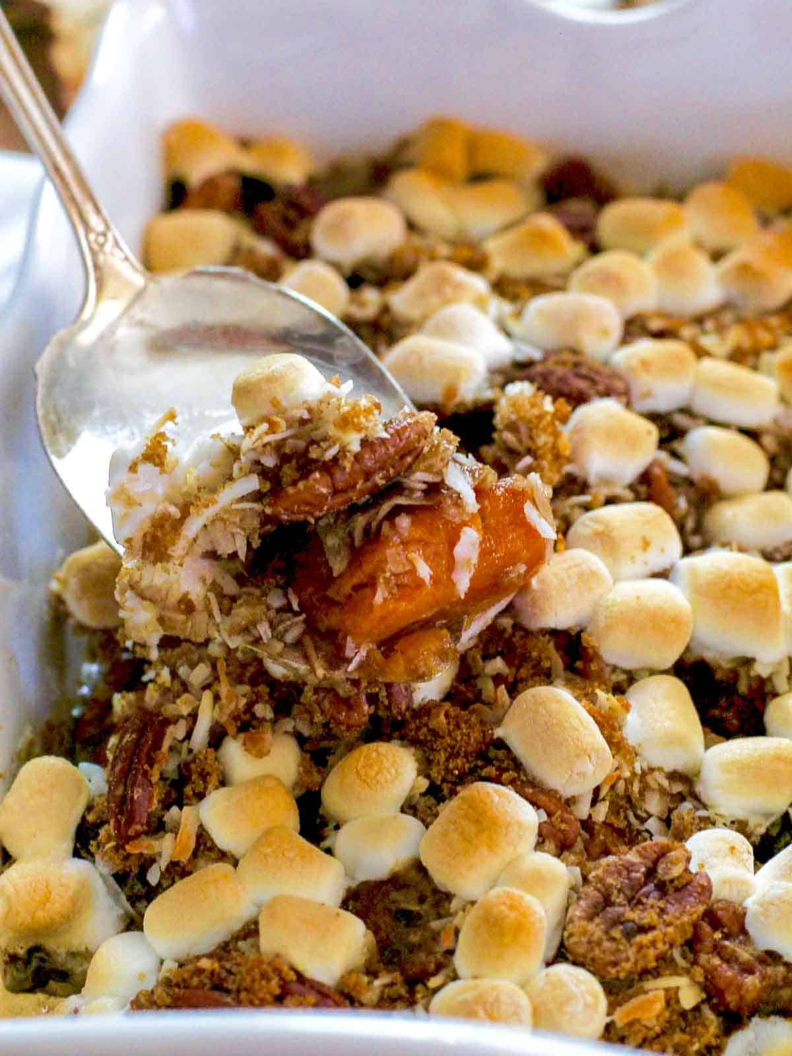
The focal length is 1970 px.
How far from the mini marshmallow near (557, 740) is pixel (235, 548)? The 3D distance between pixel (235, 548) and the mini marshmallow near (557, 740) comes to 4.7 centimeters.
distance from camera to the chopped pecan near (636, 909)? The chopped pecan near (636, 909) appears at a camera distance of 23.5 centimeters.
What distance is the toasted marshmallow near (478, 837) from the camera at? Measured from the camera, the toasted marshmallow near (478, 837) is 23.9 centimeters away.
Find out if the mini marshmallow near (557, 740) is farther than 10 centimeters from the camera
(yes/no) yes
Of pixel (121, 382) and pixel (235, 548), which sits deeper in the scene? Between pixel (121, 382) and pixel (235, 548), the object deeper in the scene is pixel (121, 382).
